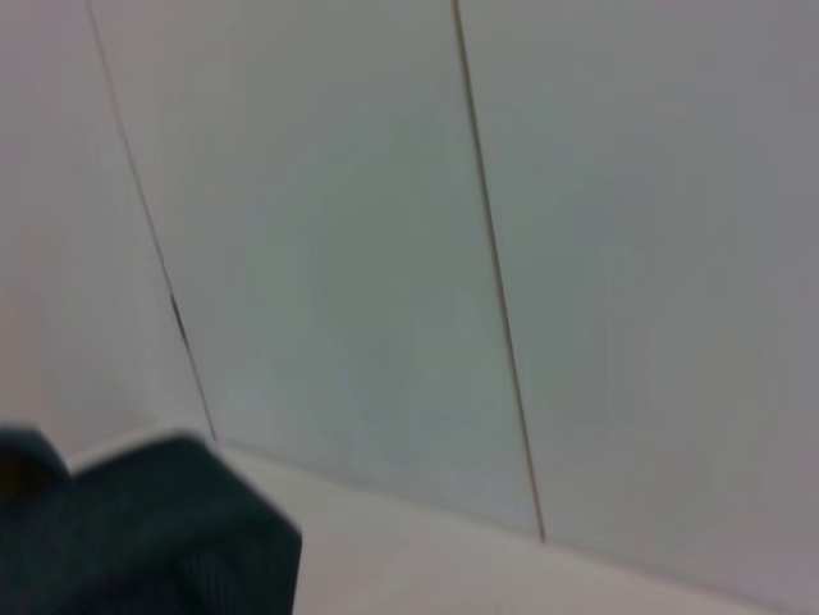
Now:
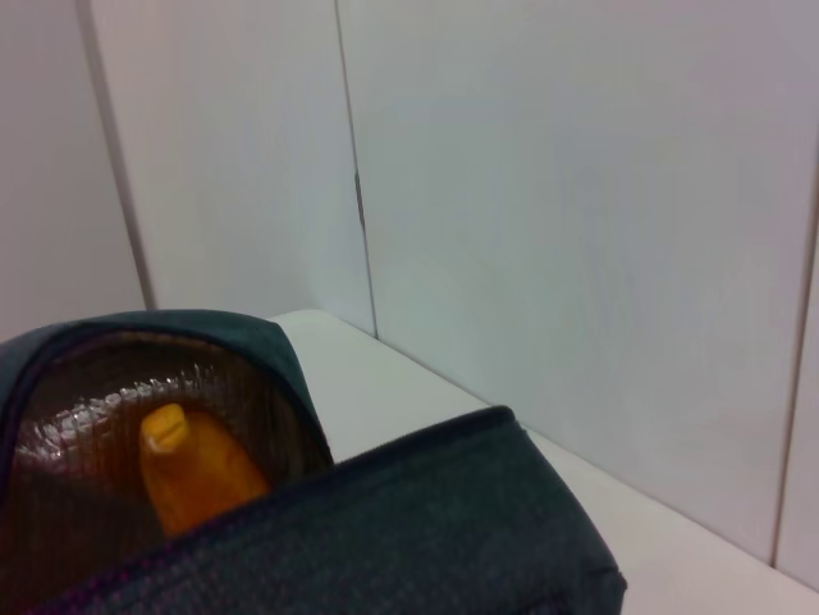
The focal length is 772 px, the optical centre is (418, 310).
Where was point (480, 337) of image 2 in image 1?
[296, 413]
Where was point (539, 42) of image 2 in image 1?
[286, 161]
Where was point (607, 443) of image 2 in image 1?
[408, 477]
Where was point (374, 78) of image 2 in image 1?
[167, 208]
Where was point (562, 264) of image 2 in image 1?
[342, 333]
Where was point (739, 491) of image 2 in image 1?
[504, 486]
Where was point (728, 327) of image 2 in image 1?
[463, 354]
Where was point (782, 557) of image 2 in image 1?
[546, 533]
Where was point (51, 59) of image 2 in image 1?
out of view
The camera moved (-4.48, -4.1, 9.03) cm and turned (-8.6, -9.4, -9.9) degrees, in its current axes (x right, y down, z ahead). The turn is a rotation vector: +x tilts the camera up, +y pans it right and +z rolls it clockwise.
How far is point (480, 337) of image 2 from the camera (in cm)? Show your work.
In image 1: (296, 413)
Lens distortion: small
With the camera's turn undone = (296, 413) rotated by (8.6, 9.4, 9.9) degrees = (418, 285)
Shift in x = 418 − 480 = -62 px
Pixels from centre = 418 − 418 = 0 px
Depth = (focal length × move right − pixels from centre × move ahead) / shift = (772 × (-4.48) − 0 × 9.03) / (-62) = (-3458.56 − 0) / (-62) = -3458.56 / (-62) = 55.8 cm
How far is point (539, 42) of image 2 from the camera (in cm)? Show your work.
In image 1: (286, 161)
Lens distortion: small
With the camera's turn undone = (286, 161) rotated by (8.6, 9.4, 9.9) degrees = (449, 29)
Shift in x = 449 − 539 = -90 px
Pixels from centre = 449 − 418 = 31 px
Depth = (focal length × move right − pixels from centre × move ahead) / shift = (772 × (-4.48) − 31 × 9.03) / (-90) = (-3458.56 − 279.93) / (-90) = -3738.49 / (-90) = 41.5 cm
